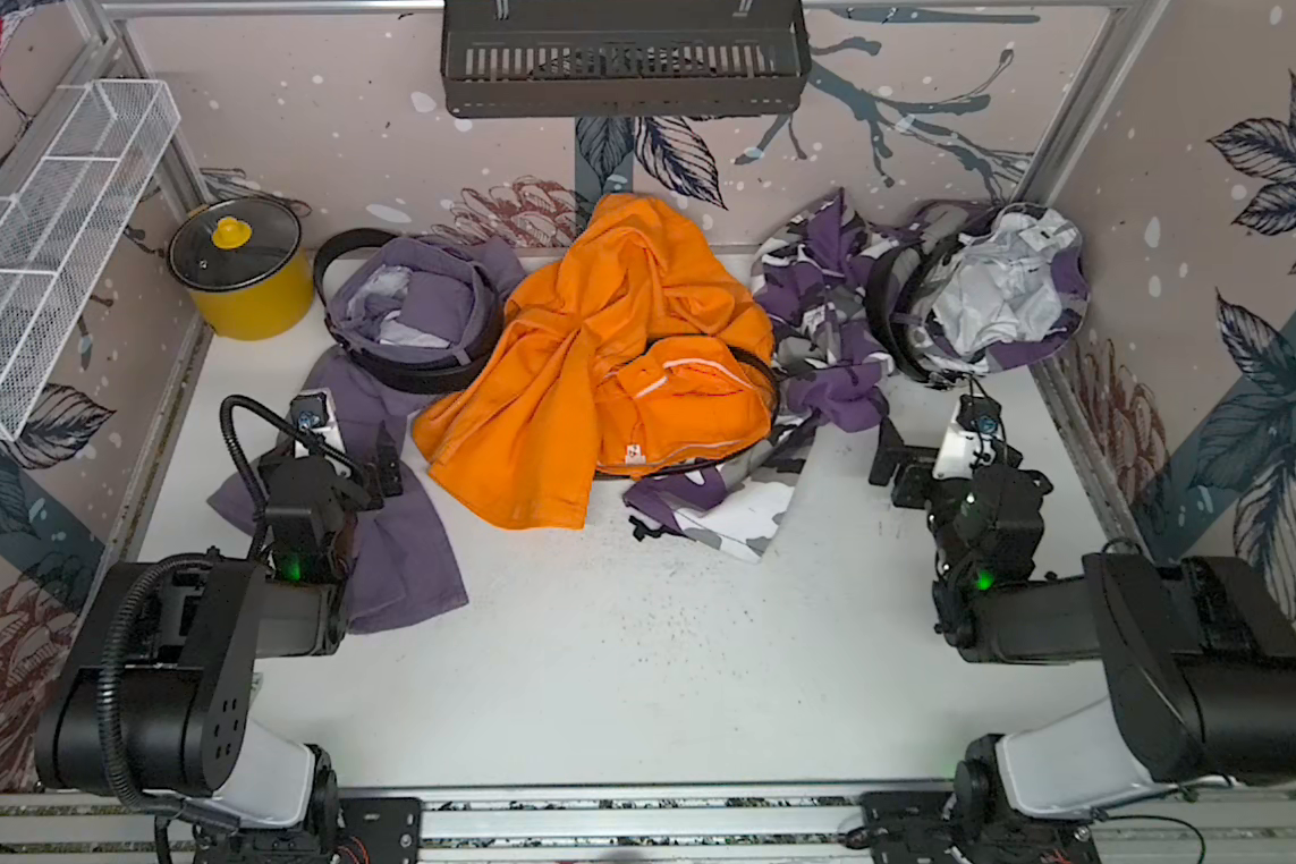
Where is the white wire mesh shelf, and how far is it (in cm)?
(23, 267), 79.1 cm
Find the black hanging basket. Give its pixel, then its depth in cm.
(534, 57), 108.2 cm
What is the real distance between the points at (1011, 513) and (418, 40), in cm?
82.2
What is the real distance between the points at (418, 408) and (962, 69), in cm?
81.9
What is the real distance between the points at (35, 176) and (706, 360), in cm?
75.9
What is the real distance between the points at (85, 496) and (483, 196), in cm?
63.3
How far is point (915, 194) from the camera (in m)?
1.203
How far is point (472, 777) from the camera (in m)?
0.795
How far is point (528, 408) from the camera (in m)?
1.000
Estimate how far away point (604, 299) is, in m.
1.065
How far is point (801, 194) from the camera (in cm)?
120.3
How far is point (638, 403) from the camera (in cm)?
103.7
